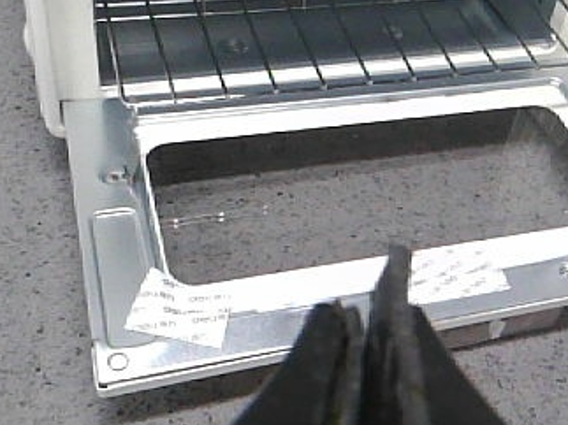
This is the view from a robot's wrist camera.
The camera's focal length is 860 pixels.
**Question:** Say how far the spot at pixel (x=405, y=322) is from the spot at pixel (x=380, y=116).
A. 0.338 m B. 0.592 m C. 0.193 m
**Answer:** A. 0.338 m

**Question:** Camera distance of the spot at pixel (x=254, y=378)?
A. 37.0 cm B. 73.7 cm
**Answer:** A. 37.0 cm

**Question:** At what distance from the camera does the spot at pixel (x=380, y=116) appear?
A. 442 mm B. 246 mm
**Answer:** A. 442 mm

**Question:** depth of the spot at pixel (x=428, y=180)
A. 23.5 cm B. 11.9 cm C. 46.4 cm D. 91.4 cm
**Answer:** C. 46.4 cm

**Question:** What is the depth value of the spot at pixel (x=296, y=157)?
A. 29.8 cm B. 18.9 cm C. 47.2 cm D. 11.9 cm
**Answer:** C. 47.2 cm

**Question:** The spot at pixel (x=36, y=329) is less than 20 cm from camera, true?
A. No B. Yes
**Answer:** A. No

